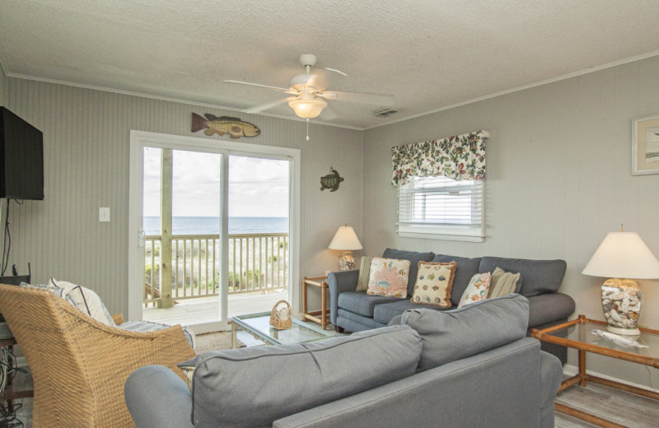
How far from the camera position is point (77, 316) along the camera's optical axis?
1.82 metres

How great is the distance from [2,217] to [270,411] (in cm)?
339

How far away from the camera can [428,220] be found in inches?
180

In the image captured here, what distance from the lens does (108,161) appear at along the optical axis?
150 inches

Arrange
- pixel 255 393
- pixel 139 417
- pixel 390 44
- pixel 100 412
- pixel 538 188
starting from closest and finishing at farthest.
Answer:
pixel 255 393, pixel 139 417, pixel 100 412, pixel 390 44, pixel 538 188

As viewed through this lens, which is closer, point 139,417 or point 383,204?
point 139,417

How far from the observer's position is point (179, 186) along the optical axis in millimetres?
4277

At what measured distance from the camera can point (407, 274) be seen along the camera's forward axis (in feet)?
13.4

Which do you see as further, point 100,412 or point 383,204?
point 383,204

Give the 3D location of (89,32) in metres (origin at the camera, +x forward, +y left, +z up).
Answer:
(2.64, 1.57, 1.19)

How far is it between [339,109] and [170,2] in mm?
2446

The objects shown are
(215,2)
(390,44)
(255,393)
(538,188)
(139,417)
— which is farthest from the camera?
(538,188)

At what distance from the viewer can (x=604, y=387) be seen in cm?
298

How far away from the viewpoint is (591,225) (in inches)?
126

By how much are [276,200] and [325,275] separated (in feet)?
3.78

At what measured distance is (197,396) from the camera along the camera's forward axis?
1.01 metres

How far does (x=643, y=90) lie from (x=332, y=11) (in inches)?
93.7

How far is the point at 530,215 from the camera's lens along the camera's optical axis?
3625mm

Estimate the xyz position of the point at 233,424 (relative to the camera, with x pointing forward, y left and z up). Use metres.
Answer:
(1.01, 0.24, -0.53)

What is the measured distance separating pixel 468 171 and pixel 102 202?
356 centimetres

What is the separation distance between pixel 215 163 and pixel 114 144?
39.7 inches

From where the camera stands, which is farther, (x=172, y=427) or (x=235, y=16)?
(x=235, y=16)

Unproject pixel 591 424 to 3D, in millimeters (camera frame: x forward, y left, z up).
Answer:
(2473, -1602, -1289)
